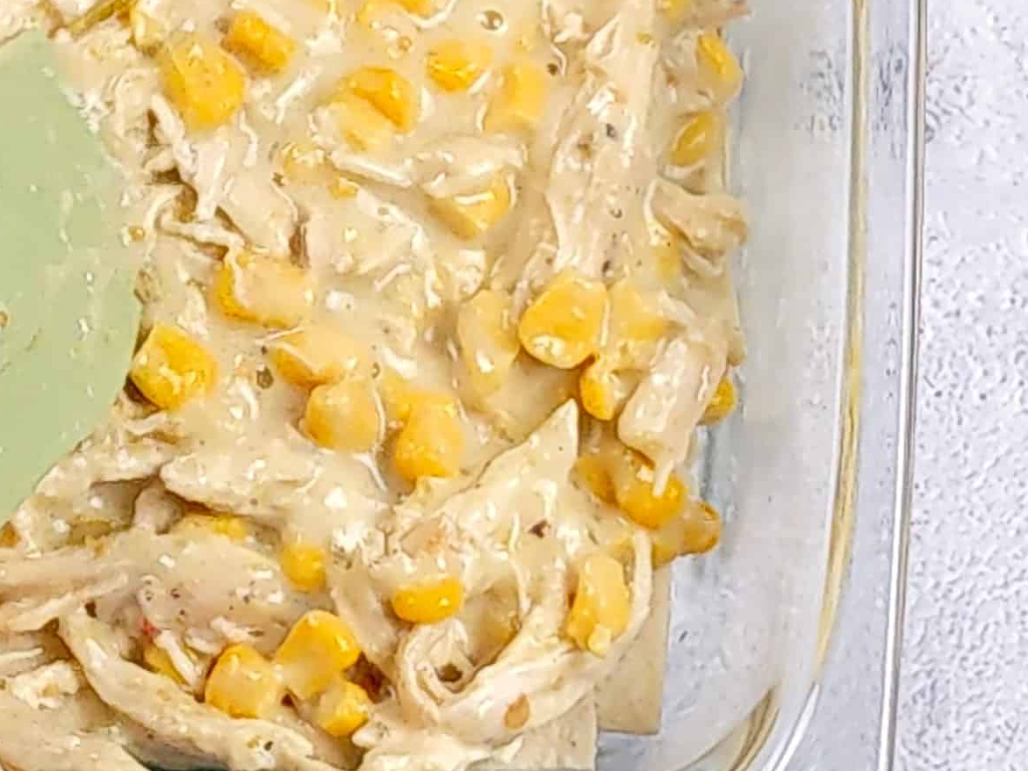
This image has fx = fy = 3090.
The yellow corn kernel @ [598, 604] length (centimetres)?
1.4 cm.
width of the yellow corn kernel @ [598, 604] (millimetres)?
roughly 8 mm
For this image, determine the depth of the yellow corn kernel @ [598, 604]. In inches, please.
16.8 in, roughly.
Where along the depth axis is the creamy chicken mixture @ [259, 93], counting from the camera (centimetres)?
Roughly 43.8 cm.
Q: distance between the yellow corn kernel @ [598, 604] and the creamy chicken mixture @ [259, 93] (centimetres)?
Looks like 8.5 cm.
